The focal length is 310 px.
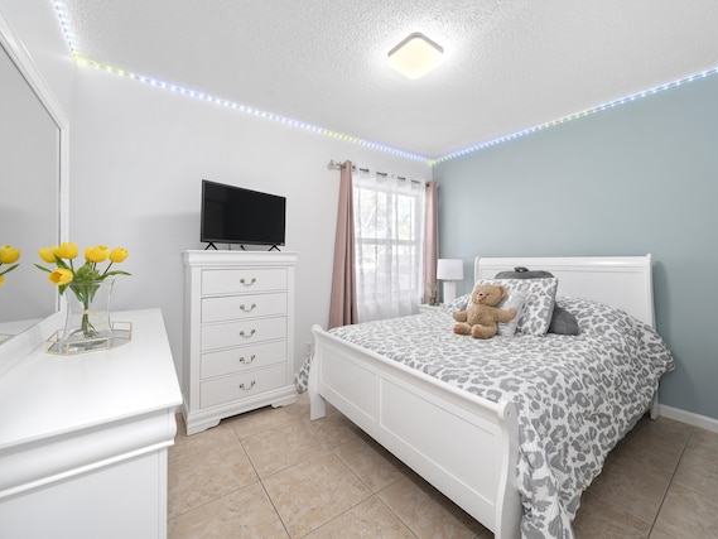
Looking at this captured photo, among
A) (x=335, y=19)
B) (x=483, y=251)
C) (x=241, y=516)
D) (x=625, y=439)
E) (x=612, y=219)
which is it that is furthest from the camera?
(x=483, y=251)

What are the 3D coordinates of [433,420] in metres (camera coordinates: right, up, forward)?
(0.33, -0.66, 1.37)

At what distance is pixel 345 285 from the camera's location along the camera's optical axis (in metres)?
3.22

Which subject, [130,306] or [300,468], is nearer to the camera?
[300,468]

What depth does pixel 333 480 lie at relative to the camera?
165cm

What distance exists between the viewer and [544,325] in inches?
78.9

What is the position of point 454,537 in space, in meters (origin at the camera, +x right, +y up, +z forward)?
(0.40, -1.13, 1.31)

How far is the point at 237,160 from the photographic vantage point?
2676 millimetres

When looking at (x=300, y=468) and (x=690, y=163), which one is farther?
(x=690, y=163)

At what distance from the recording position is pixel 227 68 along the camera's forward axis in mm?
2152

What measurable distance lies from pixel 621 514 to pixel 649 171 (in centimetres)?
233

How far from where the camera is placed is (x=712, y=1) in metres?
1.55

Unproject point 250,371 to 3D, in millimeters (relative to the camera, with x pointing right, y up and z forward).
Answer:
(-793, -748, 2288)

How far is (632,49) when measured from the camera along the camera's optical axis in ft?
6.25

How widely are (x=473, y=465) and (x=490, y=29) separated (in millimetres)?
2189

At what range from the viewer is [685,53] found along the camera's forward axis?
194cm

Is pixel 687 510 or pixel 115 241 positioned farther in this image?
pixel 115 241

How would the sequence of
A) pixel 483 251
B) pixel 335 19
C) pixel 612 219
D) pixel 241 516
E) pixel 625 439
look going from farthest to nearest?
pixel 483 251, pixel 612 219, pixel 625 439, pixel 335 19, pixel 241 516

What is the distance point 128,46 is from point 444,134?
8.70ft

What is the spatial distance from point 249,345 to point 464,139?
2.96 m

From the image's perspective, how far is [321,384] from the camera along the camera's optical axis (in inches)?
87.2

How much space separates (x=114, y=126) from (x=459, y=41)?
235 centimetres

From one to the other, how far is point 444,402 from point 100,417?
115 centimetres
